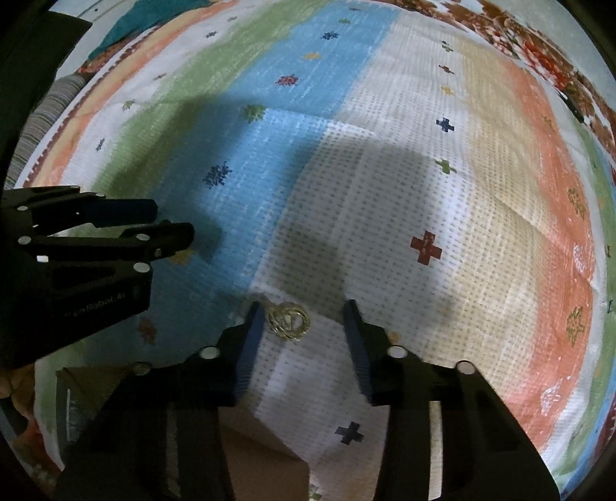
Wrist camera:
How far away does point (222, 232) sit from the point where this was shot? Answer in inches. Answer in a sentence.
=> The camera sees point (222, 232) at a depth of 5.3 inches.
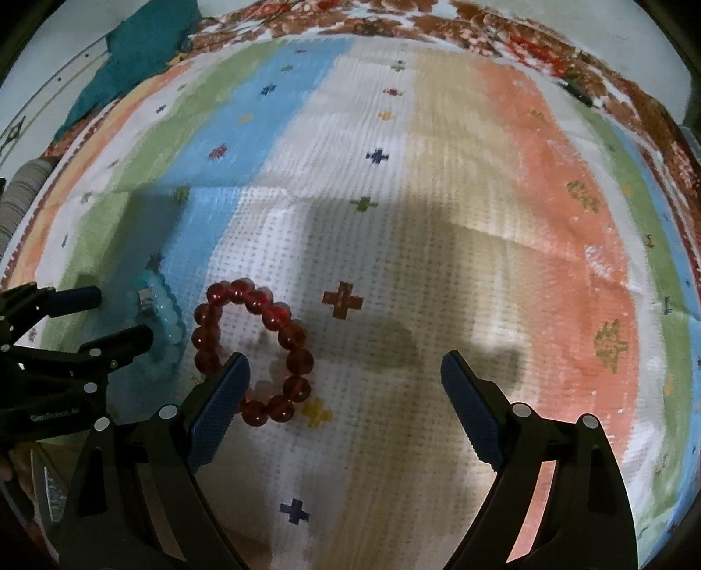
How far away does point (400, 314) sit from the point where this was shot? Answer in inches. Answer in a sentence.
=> The camera sees point (400, 314) at a depth of 5.2 inches.
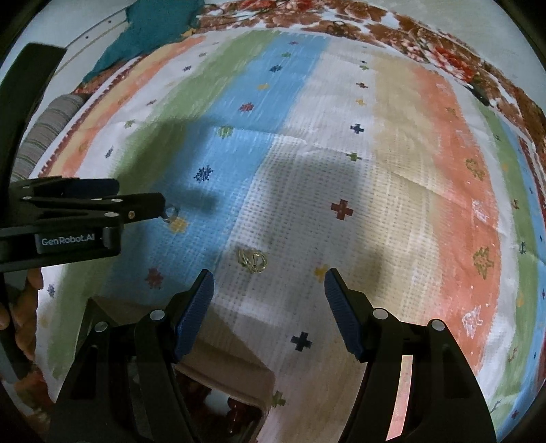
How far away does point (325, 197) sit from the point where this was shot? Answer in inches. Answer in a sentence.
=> The camera sees point (325, 197) at a depth of 7.1 inches.
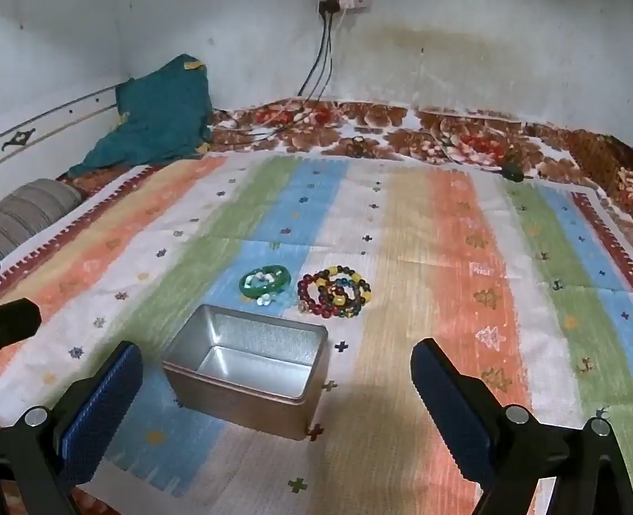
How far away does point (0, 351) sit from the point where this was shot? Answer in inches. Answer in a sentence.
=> The camera sees point (0, 351) at a depth of 12.6 inches.
